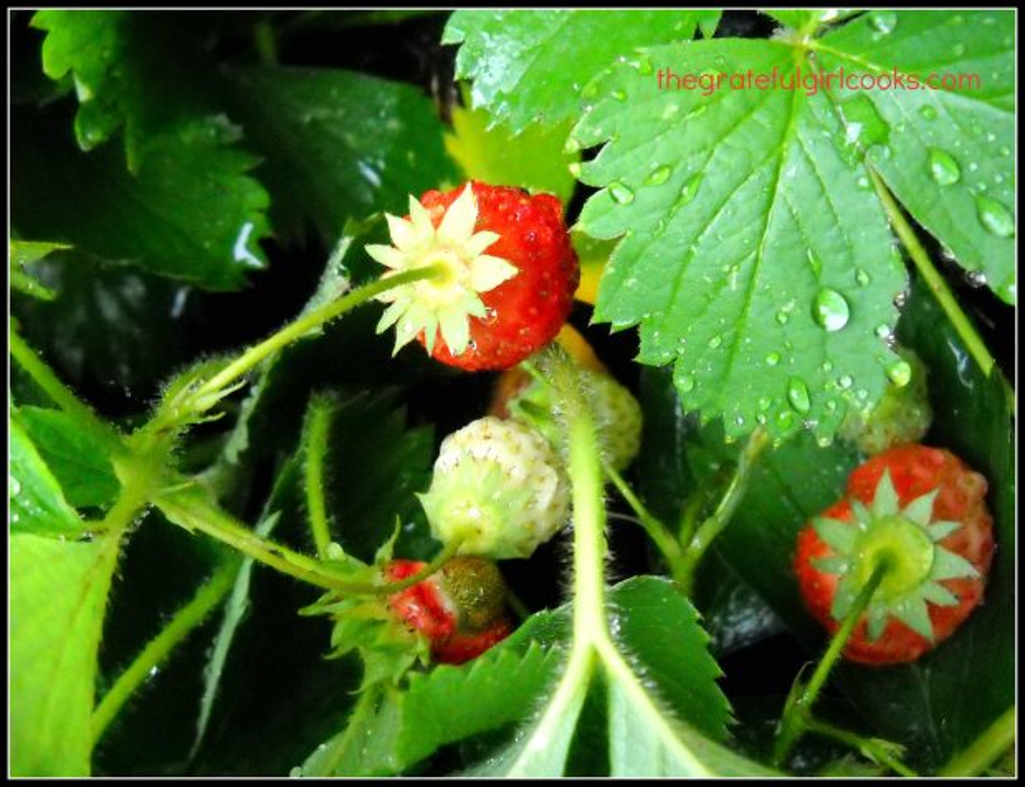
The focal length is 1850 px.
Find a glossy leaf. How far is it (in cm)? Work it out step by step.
Pixel: (739, 242)
Endpoints: (650, 50), (829, 434)
Apparent size = sqrt((829 - 650)^2 + (434 - 50)^2) = 424 px
Physical size ≈ 4.4 cm
Depth = focal length * physical size / apparent size = 1850 * 4.4 / 424 = 19.2 cm
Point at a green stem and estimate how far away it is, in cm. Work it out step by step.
Pixel: (281, 553)
Endpoints: (156, 503), (424, 579)
Apparent size = sqrt((424 - 156)^2 + (579 - 503)^2) = 279 px
Physical size ≈ 2.8 cm
Depth = focal length * physical size / apparent size = 1850 * 2.8 / 279 = 18.6 cm
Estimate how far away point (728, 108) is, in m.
0.193
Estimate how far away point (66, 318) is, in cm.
24.2
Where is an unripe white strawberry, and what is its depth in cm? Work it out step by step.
Pixel: (496, 490)
Endpoints: (420, 495), (569, 491)
Apparent size = sqrt((569 - 420)^2 + (495 - 491)^2) = 149 px
Physical size ≈ 1.6 cm
Depth = focal length * physical size / apparent size = 1850 * 1.6 / 149 = 19.9 cm
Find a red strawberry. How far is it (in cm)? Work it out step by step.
Pixel: (913, 544)
Endpoints: (847, 657), (951, 453)
Apparent size = sqrt((951 - 847)^2 + (657 - 453)^2) = 229 px
Physical size ≈ 2.6 cm
Depth = focal length * physical size / apparent size = 1850 * 2.6 / 229 = 21.0 cm
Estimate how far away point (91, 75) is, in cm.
22.1
